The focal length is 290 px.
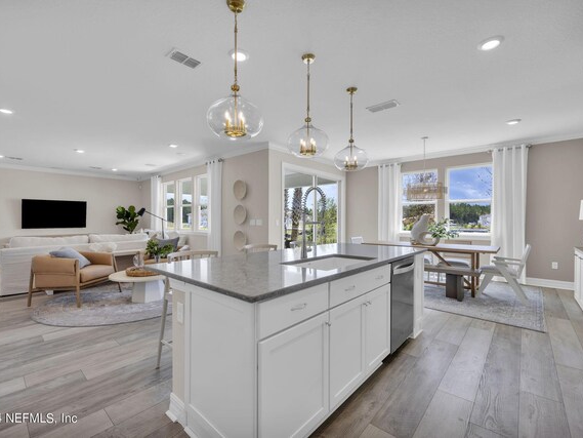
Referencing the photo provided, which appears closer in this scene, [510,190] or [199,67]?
[199,67]

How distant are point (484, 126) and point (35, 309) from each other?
22.1ft

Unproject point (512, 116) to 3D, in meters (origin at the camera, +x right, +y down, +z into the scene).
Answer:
(2.97, -1.38, 3.84)

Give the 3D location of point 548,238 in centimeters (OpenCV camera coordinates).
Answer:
(440, 33, 489)

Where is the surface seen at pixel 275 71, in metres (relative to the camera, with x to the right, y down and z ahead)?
(-0.16, -1.38, 2.67)

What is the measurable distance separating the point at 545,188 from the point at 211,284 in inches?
234

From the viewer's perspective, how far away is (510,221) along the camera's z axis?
5054 millimetres

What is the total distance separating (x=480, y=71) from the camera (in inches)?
105

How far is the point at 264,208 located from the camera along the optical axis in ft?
17.0

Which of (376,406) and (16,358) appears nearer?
(376,406)

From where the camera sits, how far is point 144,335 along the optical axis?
2.92 m

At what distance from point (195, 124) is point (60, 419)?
3.64 meters

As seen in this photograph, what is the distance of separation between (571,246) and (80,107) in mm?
7533

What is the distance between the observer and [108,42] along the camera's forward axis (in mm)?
2242

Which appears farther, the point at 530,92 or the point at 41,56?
the point at 530,92

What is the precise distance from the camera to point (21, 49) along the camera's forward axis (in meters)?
2.33

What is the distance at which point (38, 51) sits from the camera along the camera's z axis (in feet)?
7.75

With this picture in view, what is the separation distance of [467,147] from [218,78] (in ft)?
16.1

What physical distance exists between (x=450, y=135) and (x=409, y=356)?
3.82 meters

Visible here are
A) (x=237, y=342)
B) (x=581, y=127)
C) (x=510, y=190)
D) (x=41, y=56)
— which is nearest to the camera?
(x=237, y=342)

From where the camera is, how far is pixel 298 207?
19.3 feet

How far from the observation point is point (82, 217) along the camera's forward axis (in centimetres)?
807

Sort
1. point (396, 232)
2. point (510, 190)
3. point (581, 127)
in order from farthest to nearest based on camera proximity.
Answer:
point (396, 232) → point (510, 190) → point (581, 127)
